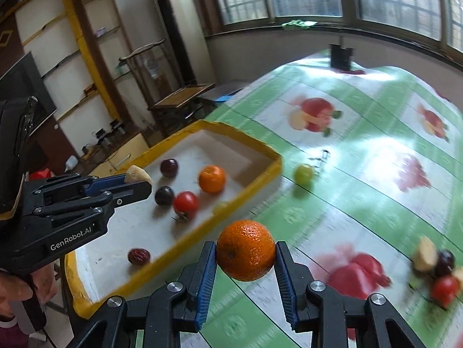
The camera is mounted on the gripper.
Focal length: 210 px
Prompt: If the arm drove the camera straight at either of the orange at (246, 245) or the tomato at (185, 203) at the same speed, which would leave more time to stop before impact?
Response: The tomato.

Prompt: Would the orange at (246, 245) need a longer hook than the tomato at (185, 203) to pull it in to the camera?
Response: No.

